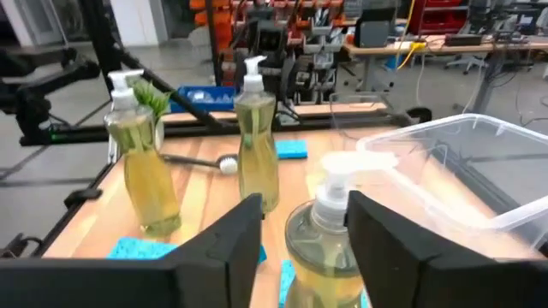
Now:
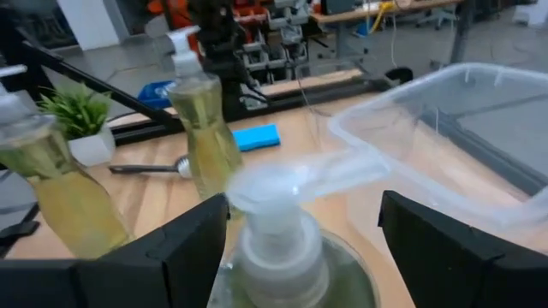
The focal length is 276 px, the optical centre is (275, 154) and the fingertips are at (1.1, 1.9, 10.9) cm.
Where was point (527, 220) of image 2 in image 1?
[487, 230]
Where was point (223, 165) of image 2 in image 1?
[264, 168]
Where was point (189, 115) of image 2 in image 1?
[246, 123]
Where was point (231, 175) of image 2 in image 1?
[271, 177]
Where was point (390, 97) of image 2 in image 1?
[409, 132]
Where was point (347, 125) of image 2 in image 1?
[371, 149]
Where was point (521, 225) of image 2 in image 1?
[484, 233]
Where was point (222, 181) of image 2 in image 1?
[261, 182]
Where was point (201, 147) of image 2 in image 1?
[250, 150]
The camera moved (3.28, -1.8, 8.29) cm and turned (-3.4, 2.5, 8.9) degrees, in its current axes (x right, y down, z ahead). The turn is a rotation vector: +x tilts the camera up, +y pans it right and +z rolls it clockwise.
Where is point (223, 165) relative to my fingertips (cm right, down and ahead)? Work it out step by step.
In image 1: (264, 168)
Lens distortion: small
With the camera's turn undone = (264, 168) rotated by (3.4, -2.5, -8.9) degrees = (253, 154)
Shift in x = 253 - 223 = 30 px
Pixels from centre = 253 - 275 = -22 px
Depth = (focal length * move right - pixels from centre * move ahead) / shift = (276 * 3.28 - (-22) * 8.29) / 30 = (905.28 - (-182.38)) / 30 = 1087.66 / 30 = 36.3 cm
Right of the camera = (x - centre x) * depth / focal length = (223 - 275) * 36.3 / 276 = -6.8 cm
Down from the camera = (y - centre y) * depth / focal length = (165 - 154) * 36.3 / 276 = 1.4 cm
From the fingertips = (right, down, depth) - fingertips = (-6.8, 1.4, 36.3) - (1.1, 1.9, 10.9) = (-7.9, -0.5, 25.4) cm
Would closing now pinch that exact spot? no
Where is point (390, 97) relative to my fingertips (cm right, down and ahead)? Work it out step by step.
In image 1: (409, 132)
Lens distortion: small
With the camera's turn undone = (409, 132) rotated by (3.4, -2.5, -8.9) degrees = (389, 97)
Shift in x = 389 - 390 = -1 px, too small to triangulate
Depth by eye ≈ 32.7 cm
Right of the camera ≈ 13.8 cm
Down from the camera ≈ -6.8 cm
From the fingertips = (right, down, depth) - fingertips = (13.8, -6.8, 32.7) - (1.1, 1.9, 10.9) = (12.7, -8.7, 21.8) cm
Would closing now pinch that exact spot? no
